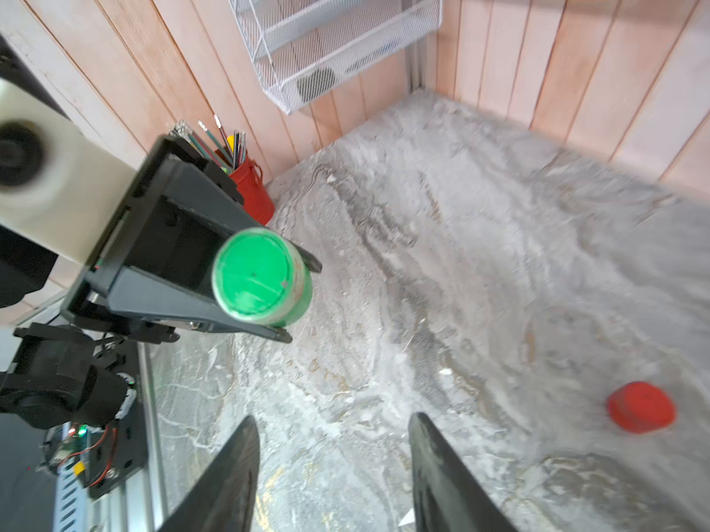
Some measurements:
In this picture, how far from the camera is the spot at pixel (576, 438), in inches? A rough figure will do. Maybe 11 inches.
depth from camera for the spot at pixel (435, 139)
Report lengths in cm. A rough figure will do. It's 59 centimeters away.
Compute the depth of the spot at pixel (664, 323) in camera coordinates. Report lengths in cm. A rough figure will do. 32 centimeters, roughly.
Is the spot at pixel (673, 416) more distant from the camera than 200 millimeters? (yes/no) Yes
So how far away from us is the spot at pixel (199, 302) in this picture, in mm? Depth: 127 millimeters.
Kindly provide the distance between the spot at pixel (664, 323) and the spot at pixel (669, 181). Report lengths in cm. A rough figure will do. The distance is about 21 centimeters.
